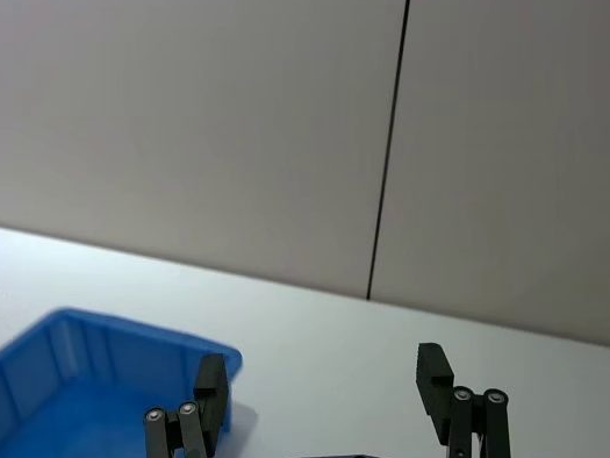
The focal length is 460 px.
**How much further from the lens than pixel (8, 403) is pixel (442, 30), in centimetres? Just the number.**
8.5

**As seen in the photo, which lies farther from the camera: pixel (157, 389) or pixel (58, 222)?**
pixel (58, 222)

**How far do you reckon pixel (601, 243) is from pixel (8, 403), in centimetres? Just the number.**
55.2

**What's the distance from my viewpoint to pixel (450, 116), in centimetres? Just the number.**
45.5

**please estimate depth for pixel (516, 176)
(Unit: centimetres) Just the number.**
45.8

**Please report the distance between the lens and pixel (601, 243). (Unit: centimetres) Just the number.**
45.8

